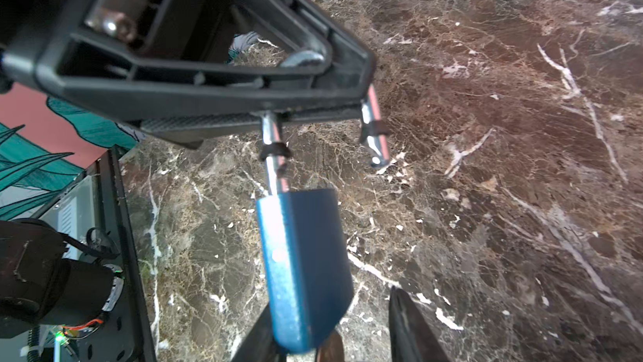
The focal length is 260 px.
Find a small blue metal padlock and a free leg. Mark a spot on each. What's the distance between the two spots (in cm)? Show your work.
Small blue metal padlock: at (304, 267), depth ≈ 6.4 cm
Free leg: at (374, 140), depth ≈ 7.5 cm
Gap in the image plane ≈ 3.5 cm
Depth gap = 7.5 - 6.4 = 1.1 cm
Distance = √(gap in the image plane² + depth gap²) = √(3.5² + 1.1²) = 3.7 cm
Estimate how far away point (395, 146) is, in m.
0.31
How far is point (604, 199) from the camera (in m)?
0.21
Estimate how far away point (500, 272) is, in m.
0.21
